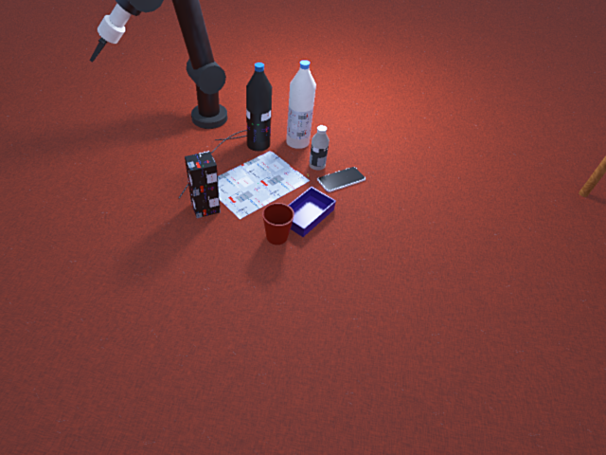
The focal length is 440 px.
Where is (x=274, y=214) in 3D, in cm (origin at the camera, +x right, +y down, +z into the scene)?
(-8.7, -3.8, 130.3)

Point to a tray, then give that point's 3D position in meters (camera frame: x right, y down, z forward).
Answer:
(310, 210), at (0.021, -0.053, 1.407)

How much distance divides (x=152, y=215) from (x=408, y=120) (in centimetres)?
108.1

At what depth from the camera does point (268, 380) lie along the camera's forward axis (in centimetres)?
101.8

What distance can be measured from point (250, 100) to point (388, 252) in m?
0.670

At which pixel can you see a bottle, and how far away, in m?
(319, 149), 1.488 m

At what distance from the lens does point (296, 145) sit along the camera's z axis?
1621 millimetres

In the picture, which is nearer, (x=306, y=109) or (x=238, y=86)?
(x=306, y=109)

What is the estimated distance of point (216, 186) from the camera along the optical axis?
128.8cm

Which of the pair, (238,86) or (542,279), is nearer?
(542,279)

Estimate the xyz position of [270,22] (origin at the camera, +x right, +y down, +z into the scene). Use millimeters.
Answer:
(-179, -1116, 2382)

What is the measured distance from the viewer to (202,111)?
64.99 inches

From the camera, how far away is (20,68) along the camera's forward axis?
188.3 cm

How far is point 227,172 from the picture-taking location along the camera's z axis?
4.952 feet

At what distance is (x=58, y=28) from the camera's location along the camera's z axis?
217.5 cm

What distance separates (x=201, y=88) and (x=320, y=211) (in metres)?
0.625

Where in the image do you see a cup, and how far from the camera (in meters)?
[277, 217], 1.312 meters

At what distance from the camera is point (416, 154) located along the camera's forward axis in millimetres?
1660

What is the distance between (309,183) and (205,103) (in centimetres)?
51.0

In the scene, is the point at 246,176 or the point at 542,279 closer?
the point at 542,279
